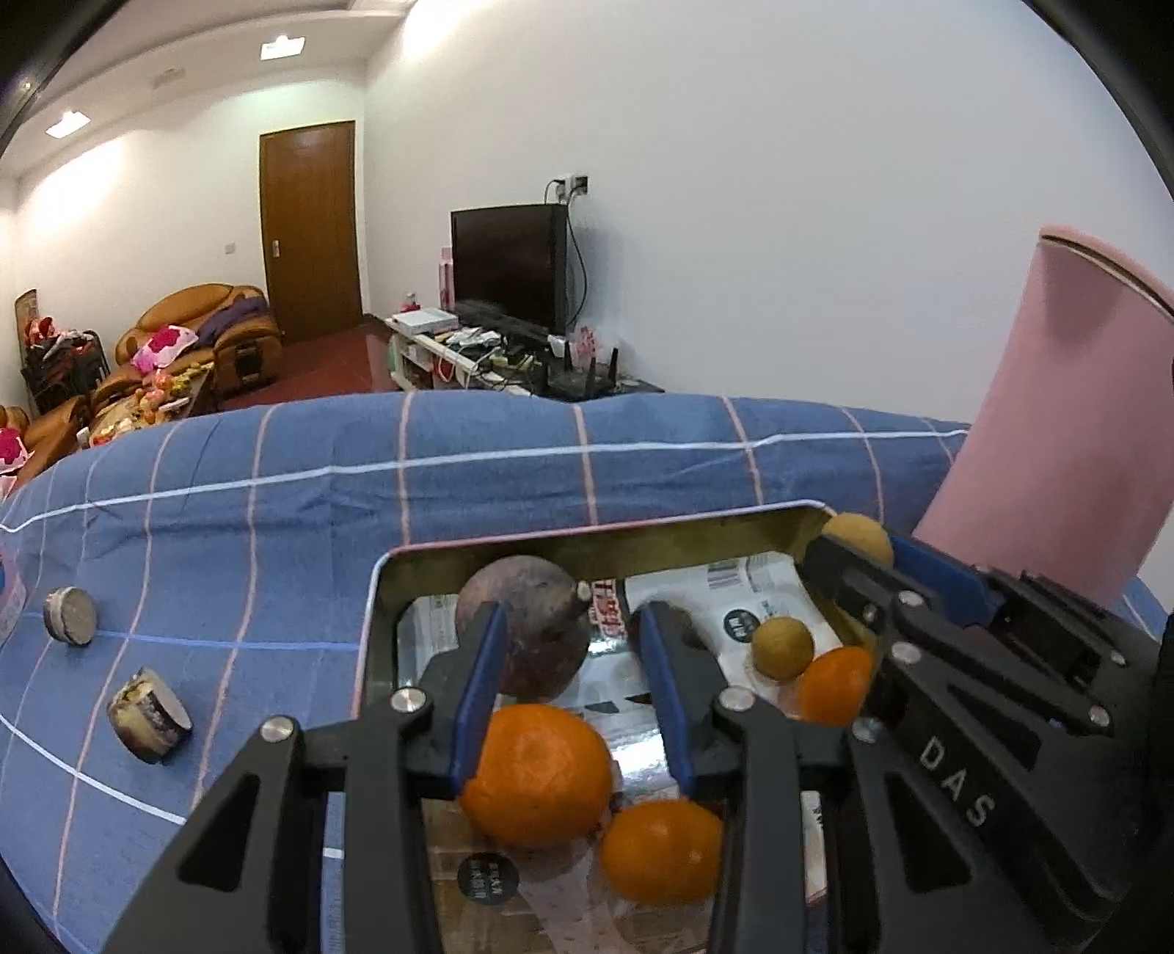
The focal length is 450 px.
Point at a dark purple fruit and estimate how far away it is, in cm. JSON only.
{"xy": [525, 632], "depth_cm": 13.9}
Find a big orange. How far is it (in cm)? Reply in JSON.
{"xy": [540, 778], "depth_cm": 10.3}
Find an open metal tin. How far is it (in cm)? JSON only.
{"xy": [588, 536], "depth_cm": 17.6}
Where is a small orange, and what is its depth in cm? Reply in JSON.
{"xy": [833, 683], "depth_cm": 13.4}
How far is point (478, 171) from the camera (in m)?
1.659
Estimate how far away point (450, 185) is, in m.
1.882
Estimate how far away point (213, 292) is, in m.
2.369
